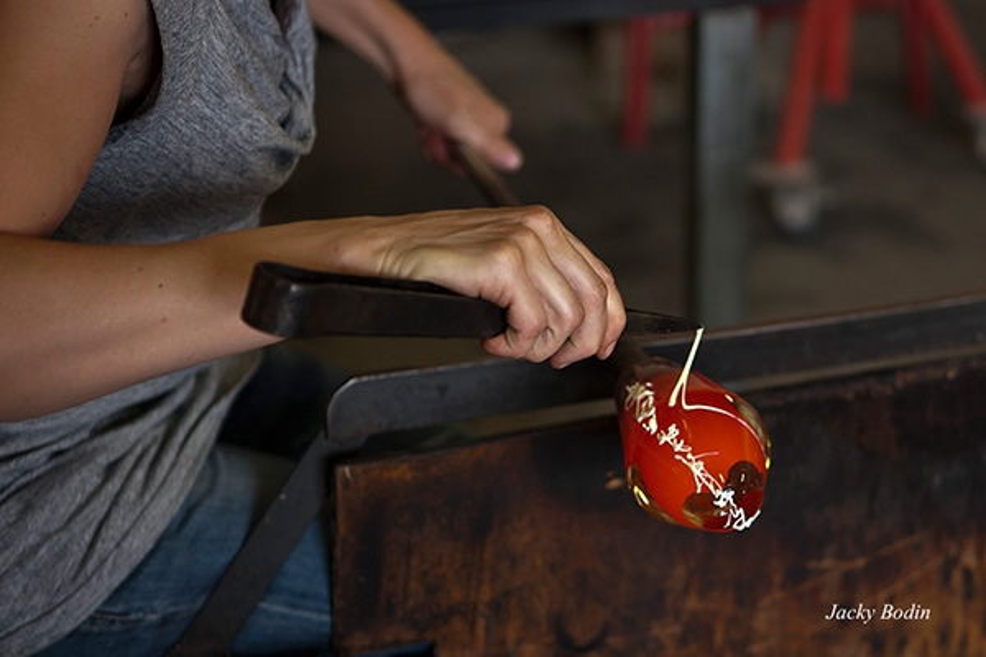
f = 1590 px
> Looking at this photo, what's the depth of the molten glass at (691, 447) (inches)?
~28.5 inches
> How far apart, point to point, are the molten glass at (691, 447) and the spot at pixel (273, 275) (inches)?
~8.6 inches
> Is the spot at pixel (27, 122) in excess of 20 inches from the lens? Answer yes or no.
Yes
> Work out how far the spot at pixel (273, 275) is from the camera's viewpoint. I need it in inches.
~24.3 inches
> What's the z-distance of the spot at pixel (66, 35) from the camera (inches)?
~27.9 inches
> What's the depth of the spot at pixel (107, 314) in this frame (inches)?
~26.8 inches
